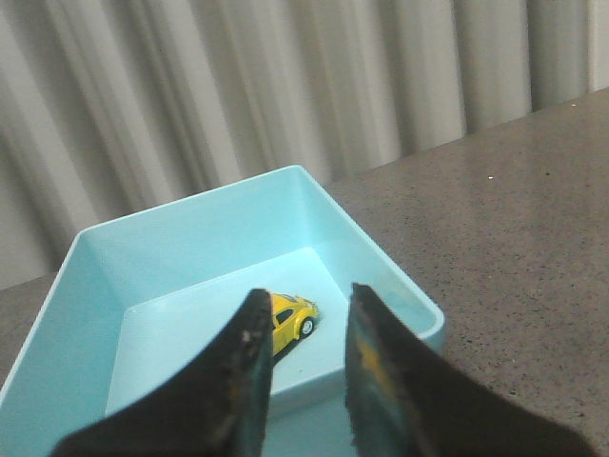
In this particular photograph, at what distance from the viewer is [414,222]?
0.545 meters

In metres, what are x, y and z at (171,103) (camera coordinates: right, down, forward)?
(-0.186, -0.148, 0.657)

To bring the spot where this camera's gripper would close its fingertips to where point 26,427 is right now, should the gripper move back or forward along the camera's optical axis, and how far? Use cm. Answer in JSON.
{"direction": "forward", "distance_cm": 14.3}

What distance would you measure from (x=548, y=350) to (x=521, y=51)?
568 mm

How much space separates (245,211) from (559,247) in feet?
1.015

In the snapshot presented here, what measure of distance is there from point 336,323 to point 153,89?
42.4cm

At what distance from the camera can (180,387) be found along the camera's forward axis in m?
0.068

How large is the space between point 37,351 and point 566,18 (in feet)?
2.727

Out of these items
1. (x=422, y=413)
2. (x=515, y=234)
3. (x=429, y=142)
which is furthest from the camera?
(x=429, y=142)

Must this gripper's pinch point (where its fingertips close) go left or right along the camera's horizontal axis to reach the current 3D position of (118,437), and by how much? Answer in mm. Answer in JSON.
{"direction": "left", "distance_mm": 21}

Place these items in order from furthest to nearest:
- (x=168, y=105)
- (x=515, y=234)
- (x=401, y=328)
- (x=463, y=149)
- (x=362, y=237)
(x=463, y=149)
(x=168, y=105)
(x=515, y=234)
(x=362, y=237)
(x=401, y=328)

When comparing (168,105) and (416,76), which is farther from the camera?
(416,76)

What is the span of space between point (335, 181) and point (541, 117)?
354mm

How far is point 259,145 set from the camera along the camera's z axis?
0.701 meters

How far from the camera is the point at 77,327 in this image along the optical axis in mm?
372

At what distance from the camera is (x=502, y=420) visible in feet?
0.190

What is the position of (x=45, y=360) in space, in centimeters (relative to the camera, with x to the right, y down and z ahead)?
(-16.8, 9.8, 30.7)

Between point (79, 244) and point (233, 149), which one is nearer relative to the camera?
point (79, 244)

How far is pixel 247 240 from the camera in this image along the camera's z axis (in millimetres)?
514

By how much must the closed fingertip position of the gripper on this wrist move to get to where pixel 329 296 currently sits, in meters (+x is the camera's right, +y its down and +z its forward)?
(0.024, 0.049, 0.328)

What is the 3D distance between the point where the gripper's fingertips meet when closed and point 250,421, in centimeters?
3.0

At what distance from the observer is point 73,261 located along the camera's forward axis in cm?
41.3

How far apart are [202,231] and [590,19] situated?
712 millimetres

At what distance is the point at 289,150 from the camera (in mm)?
713

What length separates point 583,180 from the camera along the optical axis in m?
0.548

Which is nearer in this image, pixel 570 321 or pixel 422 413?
pixel 422 413

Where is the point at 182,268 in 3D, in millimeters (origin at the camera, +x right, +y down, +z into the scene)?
(-133, 64, 508)
